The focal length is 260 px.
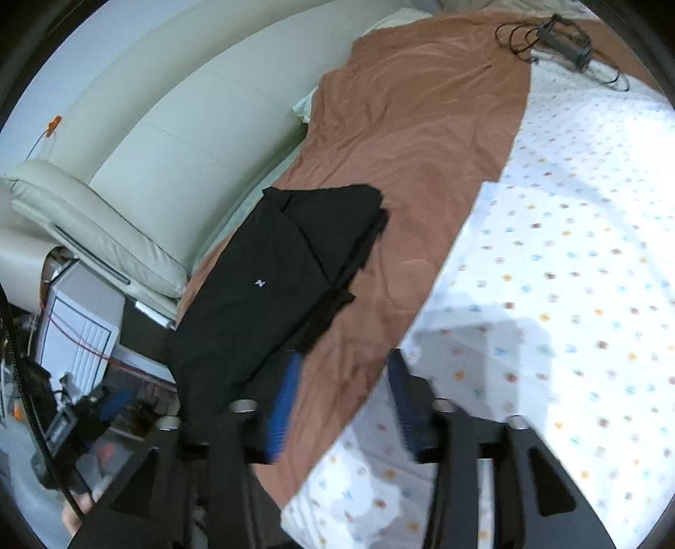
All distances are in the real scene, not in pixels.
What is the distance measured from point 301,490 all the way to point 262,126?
2.522 ft

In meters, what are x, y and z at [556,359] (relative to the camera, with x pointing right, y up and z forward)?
(0.124, -0.040, 0.107)

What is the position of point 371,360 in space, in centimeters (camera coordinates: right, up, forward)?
(2.2, -5.1, 18.2)

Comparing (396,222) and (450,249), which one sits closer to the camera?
(450,249)

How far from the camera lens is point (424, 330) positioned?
0.17 meters

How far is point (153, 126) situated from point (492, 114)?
740 millimetres

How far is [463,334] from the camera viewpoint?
151mm

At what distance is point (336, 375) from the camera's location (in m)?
0.19

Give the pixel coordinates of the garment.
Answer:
[270,287]

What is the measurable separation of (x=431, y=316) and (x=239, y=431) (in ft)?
0.47

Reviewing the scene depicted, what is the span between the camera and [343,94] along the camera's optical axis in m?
0.45

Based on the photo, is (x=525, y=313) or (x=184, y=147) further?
(x=184, y=147)

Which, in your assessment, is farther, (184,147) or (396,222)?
(184,147)

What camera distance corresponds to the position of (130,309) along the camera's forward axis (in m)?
0.46

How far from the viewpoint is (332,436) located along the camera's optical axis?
0.16 m

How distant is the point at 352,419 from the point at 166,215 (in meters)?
0.63

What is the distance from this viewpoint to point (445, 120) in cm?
30.0

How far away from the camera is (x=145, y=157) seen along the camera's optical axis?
448 millimetres
